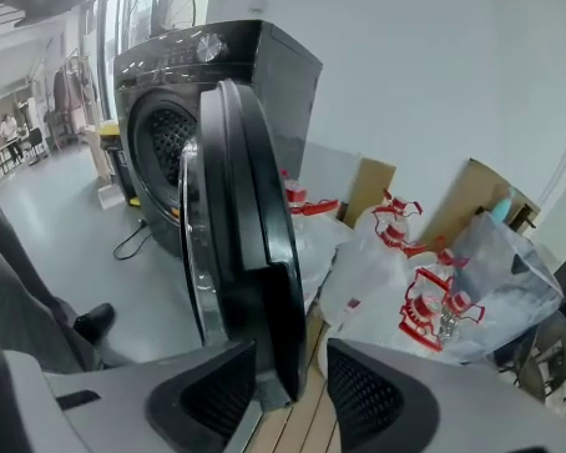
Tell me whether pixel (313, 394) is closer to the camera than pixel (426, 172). Yes.
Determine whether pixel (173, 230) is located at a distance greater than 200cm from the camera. No.
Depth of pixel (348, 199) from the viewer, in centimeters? 117.4cm.
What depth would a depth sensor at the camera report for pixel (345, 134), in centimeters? 101.3cm.
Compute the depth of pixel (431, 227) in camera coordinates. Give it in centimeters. 103.3cm.
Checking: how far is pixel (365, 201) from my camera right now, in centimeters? 113.5cm.
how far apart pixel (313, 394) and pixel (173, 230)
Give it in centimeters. 89.5cm.
